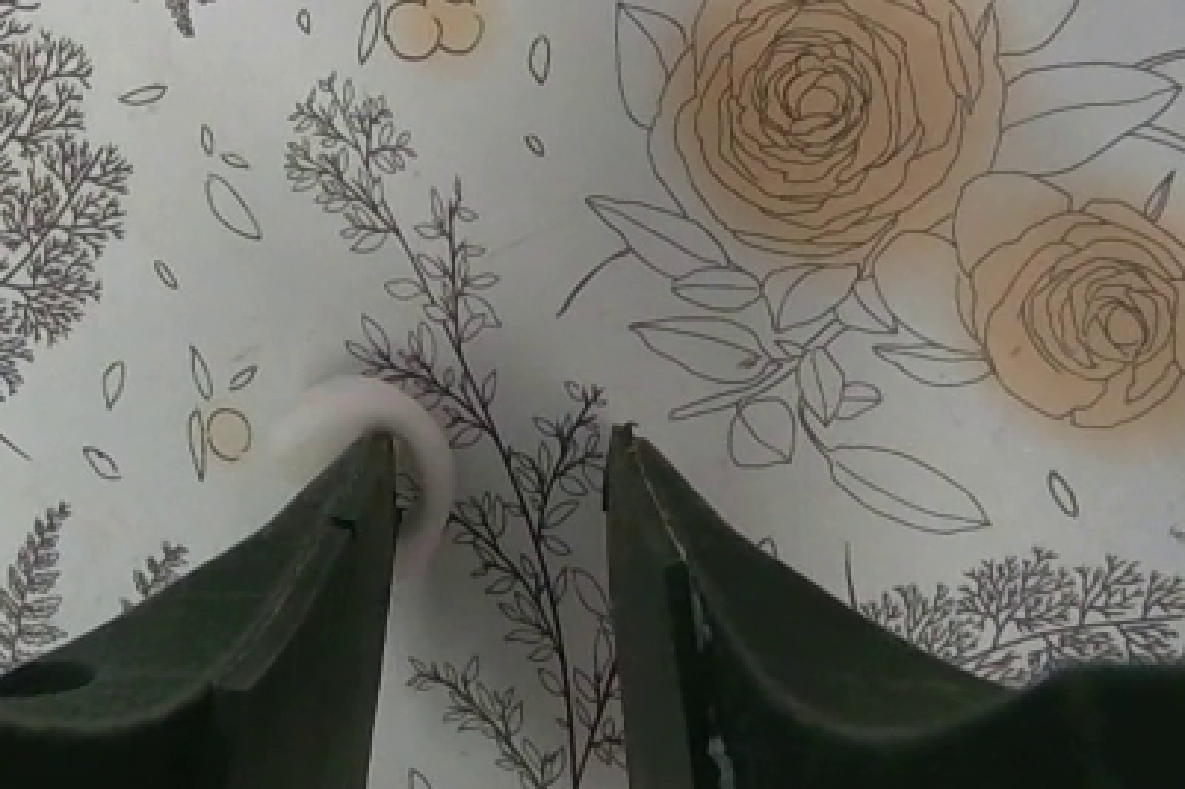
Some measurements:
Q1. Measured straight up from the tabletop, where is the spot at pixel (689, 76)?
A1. 0.0 cm

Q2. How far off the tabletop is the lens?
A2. 15.0 cm

